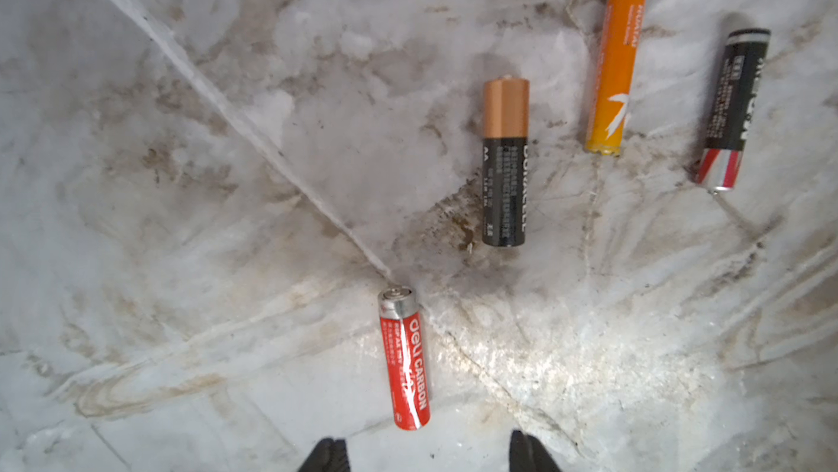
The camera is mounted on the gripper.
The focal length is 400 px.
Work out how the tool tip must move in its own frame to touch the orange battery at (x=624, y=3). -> 5.5 cm right, 9.1 cm up, 6.7 cm forward
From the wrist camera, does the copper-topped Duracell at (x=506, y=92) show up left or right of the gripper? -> right
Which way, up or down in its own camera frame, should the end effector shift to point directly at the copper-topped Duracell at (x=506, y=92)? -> up
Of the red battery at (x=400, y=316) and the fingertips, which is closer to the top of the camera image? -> the red battery at (x=400, y=316)
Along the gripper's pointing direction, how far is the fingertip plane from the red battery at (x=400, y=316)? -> around 5.0 cm
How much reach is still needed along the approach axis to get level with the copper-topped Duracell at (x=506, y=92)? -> around 6.2 cm
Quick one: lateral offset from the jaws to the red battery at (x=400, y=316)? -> 1.1 cm left
